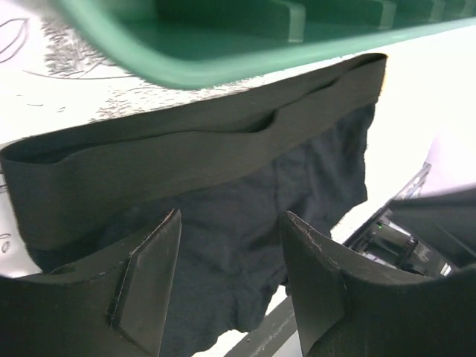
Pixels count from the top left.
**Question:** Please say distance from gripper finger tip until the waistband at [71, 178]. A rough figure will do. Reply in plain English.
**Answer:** Around 7 cm to the waistband at [71, 178].

